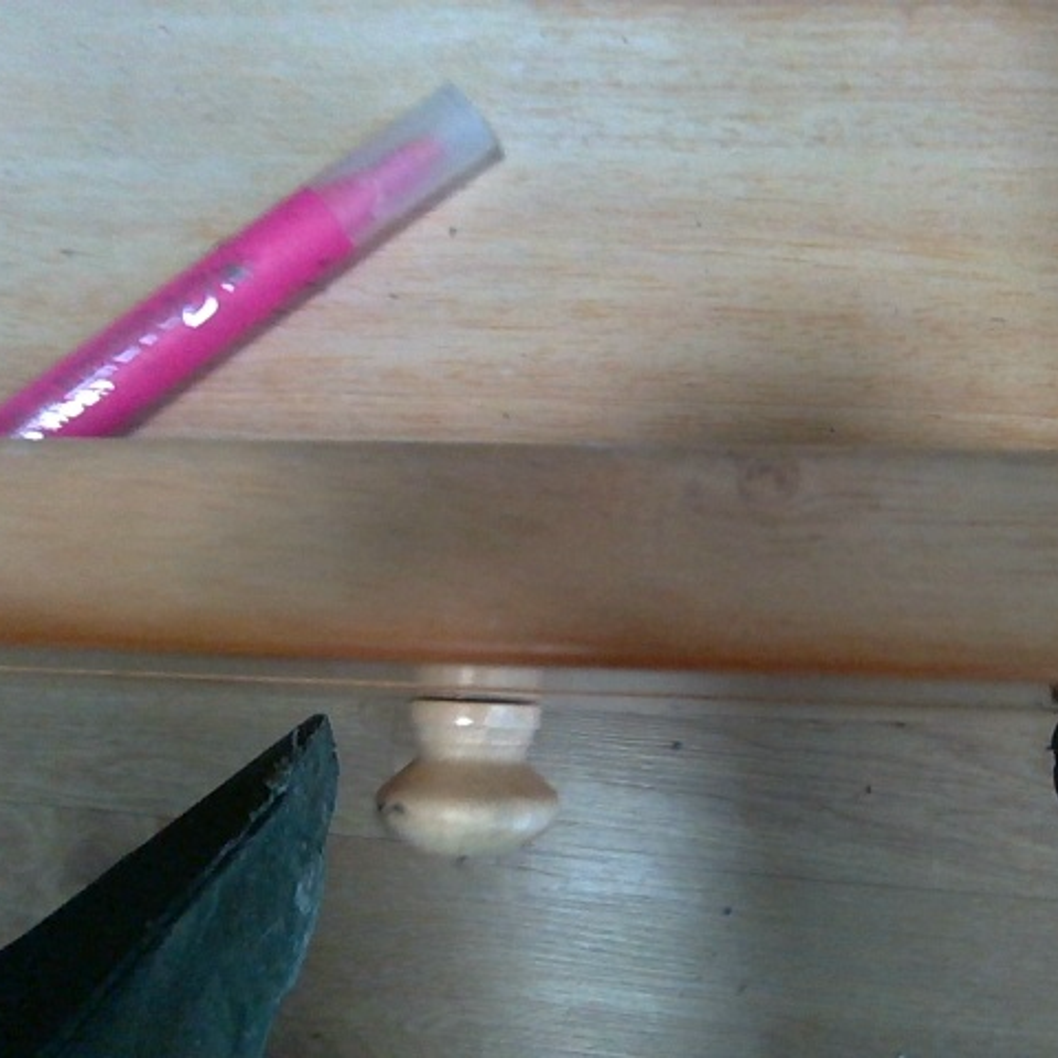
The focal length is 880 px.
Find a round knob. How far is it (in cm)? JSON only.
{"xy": [470, 799], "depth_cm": 11.5}
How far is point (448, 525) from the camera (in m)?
0.079
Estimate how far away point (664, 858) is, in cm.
42.5
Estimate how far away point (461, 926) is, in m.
0.426
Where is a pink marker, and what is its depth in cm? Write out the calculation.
Position in the image: (93, 395)
Edges: (209, 254), (260, 323)
Span in the image = √((260 − 209)² + (323 − 254)²) = 86 px
Actual span ≈ 1.6 cm
Depth = focal length × actual span / span in the image = 880 × 1.6 / 86 = 16.4 cm
